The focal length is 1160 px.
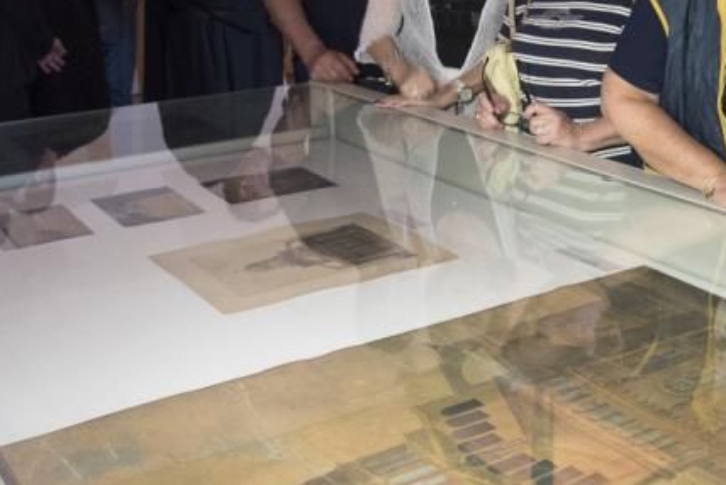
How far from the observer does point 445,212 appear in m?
1.92

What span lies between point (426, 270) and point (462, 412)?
0.47 metres

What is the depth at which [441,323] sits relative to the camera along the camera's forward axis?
147cm

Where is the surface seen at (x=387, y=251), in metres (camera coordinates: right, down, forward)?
(0.04, 0.01, 1.76)

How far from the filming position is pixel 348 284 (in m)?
1.64

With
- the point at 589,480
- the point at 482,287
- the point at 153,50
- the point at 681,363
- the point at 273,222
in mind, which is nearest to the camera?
the point at 589,480

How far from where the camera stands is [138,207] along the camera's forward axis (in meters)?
2.06

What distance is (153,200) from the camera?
2100mm

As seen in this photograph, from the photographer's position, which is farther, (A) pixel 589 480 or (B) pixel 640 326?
(B) pixel 640 326

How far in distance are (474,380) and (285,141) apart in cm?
124

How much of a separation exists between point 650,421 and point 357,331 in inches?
16.8

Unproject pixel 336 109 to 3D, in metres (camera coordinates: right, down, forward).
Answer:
(-0.06, -0.31, 2.67)

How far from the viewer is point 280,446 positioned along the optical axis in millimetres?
1189

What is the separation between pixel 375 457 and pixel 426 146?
123cm

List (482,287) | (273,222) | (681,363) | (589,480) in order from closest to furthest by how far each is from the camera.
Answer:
1. (589,480)
2. (681,363)
3. (482,287)
4. (273,222)

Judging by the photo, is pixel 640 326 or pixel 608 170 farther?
pixel 608 170

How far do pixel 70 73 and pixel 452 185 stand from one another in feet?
11.7

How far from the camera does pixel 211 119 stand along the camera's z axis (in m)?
2.64

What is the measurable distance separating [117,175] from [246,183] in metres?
0.27

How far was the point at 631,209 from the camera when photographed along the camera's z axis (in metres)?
1.81

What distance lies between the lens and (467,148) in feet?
7.36

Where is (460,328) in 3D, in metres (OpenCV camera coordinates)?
(0.12, 0.11, 1.45)
